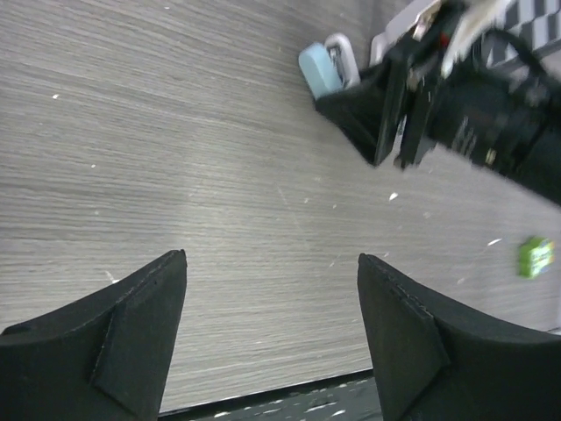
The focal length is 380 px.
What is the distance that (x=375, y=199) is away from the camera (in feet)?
1.274

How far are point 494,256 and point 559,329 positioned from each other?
32.4 centimetres

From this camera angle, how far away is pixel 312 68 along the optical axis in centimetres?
30.5

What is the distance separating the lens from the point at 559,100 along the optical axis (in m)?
0.196

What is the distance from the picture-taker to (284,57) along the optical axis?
0.309m

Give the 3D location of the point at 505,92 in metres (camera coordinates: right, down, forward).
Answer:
(0.127, -0.067, 0.214)

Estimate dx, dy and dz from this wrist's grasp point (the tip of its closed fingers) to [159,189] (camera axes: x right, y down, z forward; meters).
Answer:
(-0.081, -0.034, 0.116)

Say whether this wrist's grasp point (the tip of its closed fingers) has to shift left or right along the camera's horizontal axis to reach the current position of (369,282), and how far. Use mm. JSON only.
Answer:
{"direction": "right", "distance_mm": 33}

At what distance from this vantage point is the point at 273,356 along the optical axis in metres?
0.338

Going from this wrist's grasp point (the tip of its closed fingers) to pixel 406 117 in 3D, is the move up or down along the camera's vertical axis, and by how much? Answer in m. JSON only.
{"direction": "up", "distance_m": 0.079}

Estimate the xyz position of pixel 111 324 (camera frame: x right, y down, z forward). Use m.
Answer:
(-0.036, 0.025, 0.081)

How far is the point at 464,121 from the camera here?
0.223m

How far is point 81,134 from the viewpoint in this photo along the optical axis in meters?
0.234

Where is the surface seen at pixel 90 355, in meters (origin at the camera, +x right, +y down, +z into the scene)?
(-0.037, 0.028, 0.072)

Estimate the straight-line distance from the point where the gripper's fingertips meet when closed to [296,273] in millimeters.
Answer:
197

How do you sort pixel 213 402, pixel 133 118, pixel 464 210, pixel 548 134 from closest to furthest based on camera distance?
pixel 548 134 < pixel 133 118 < pixel 213 402 < pixel 464 210

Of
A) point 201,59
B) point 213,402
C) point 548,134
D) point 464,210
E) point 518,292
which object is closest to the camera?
point 548,134

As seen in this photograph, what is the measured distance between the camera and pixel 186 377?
0.961 ft

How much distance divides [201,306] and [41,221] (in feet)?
0.414

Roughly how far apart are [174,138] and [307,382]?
0.853 ft

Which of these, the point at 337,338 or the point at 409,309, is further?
the point at 337,338

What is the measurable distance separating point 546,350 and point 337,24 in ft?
1.129

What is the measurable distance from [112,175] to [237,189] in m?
0.093

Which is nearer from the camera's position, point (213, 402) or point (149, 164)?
point (149, 164)

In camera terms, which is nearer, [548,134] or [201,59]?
[548,134]

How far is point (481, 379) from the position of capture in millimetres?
58

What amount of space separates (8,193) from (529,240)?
0.669 metres
